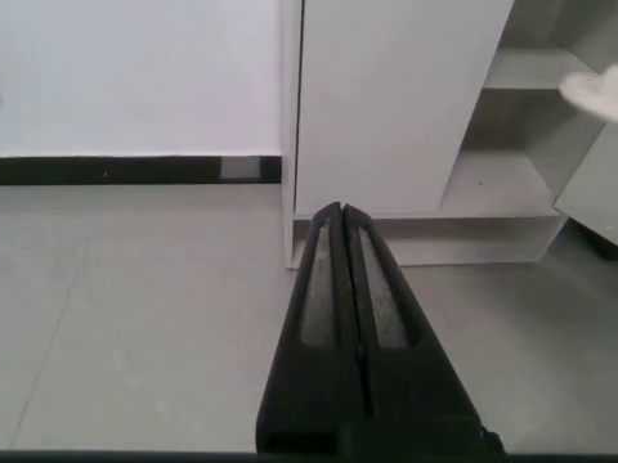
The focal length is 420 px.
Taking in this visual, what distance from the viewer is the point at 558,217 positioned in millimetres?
628

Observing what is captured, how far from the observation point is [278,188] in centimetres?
78.6

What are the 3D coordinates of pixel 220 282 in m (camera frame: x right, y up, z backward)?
(-0.135, -0.077, -0.639)

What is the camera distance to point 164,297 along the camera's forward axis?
2.011ft

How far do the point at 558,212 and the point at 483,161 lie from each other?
0.137 metres

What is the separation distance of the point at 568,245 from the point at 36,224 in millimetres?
917

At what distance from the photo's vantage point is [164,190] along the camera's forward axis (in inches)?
29.93

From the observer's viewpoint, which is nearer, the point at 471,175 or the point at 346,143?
the point at 346,143

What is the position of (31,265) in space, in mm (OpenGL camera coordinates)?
(-423, -52, -633)

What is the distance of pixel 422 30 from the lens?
1.381ft

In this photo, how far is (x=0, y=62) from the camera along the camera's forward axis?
61.2 cm

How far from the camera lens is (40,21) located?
22.92 inches

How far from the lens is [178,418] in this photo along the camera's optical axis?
49.7cm

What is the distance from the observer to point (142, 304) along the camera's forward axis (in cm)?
60.1

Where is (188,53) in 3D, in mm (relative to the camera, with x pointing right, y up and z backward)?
(-181, 267, -629)

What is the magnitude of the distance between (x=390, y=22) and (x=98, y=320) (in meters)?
0.523

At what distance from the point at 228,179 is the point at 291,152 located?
30.3 cm

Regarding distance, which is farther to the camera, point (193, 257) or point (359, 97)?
point (193, 257)

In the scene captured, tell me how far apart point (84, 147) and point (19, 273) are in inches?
9.08

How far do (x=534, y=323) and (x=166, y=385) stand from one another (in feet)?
1.745
